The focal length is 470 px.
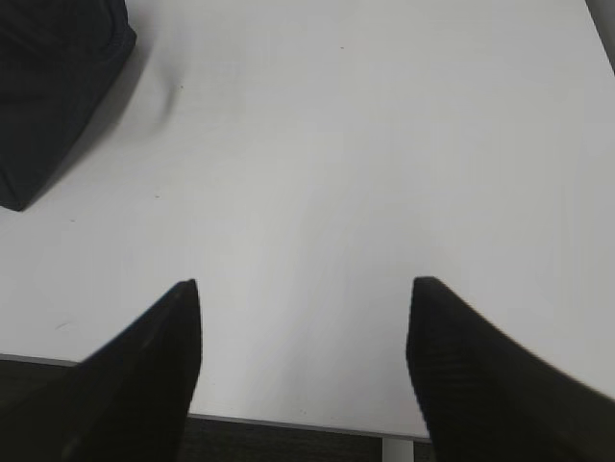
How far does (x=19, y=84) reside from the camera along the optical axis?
0.32 metres

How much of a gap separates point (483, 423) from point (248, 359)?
0.890ft

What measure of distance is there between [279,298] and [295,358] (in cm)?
4.6

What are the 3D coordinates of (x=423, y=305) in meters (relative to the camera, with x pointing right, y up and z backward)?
(0.026, -0.021, -0.108)

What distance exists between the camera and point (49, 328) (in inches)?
13.31

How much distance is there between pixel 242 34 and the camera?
0.52 meters

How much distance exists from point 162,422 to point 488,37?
549 mm

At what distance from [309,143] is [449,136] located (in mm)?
133

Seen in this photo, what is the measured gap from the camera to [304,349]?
336mm

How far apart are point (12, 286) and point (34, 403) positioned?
1.112 ft

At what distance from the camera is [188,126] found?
44.7 centimetres

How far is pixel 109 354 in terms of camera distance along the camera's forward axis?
0.08 m

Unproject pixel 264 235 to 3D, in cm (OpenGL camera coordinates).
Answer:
(-3.7, -1.8, -38.5)

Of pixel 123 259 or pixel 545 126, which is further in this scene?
pixel 545 126

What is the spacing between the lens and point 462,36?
1.741 ft

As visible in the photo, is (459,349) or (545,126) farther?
(545,126)

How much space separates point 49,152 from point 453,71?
1.277ft

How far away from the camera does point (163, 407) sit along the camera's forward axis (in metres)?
0.09

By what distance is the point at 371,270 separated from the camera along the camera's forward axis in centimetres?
37.0

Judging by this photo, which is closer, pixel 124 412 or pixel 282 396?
pixel 124 412

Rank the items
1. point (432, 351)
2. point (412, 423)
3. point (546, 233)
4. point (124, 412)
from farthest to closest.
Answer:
point (546, 233) > point (412, 423) > point (432, 351) > point (124, 412)

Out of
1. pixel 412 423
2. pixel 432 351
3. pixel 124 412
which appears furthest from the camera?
pixel 412 423

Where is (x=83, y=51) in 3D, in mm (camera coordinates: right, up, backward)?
(-167, 119, -350)
